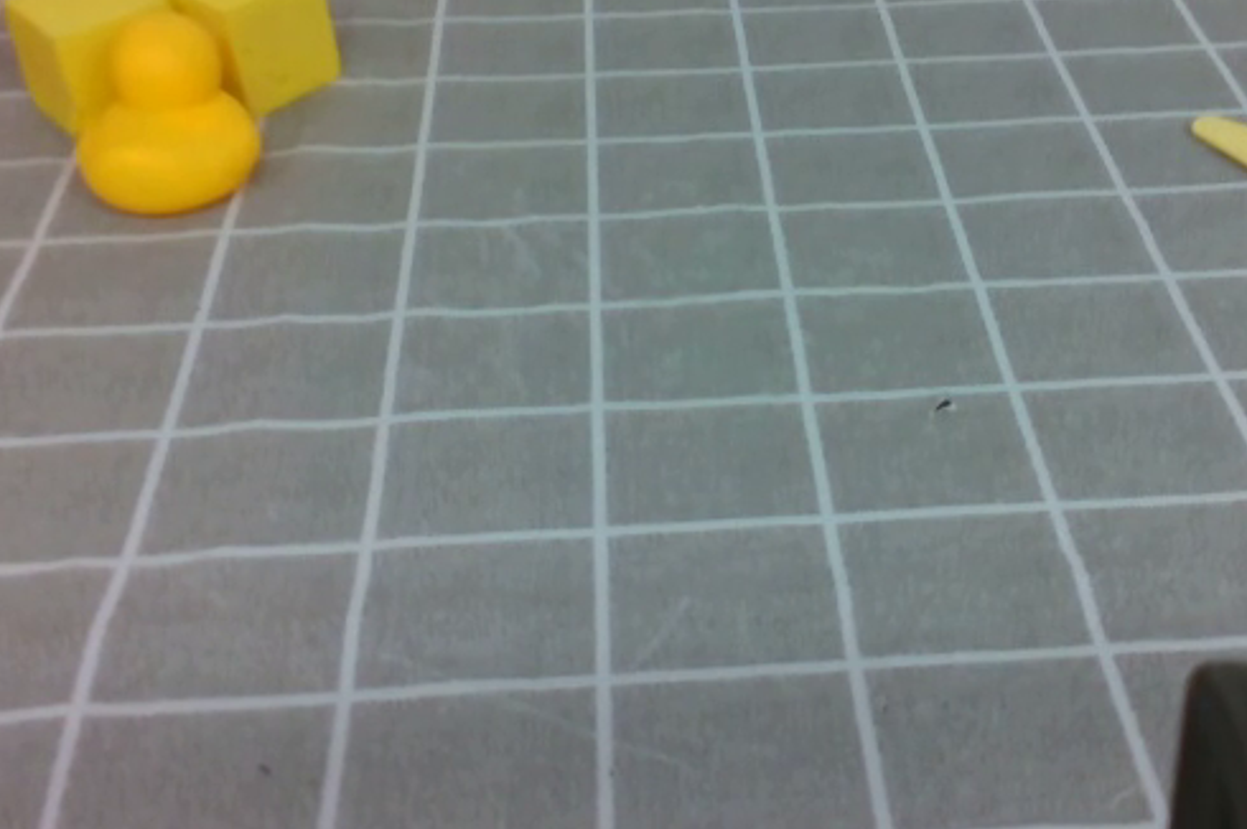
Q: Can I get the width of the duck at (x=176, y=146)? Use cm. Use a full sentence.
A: The width of the duck at (x=176, y=146) is 4.3 cm.
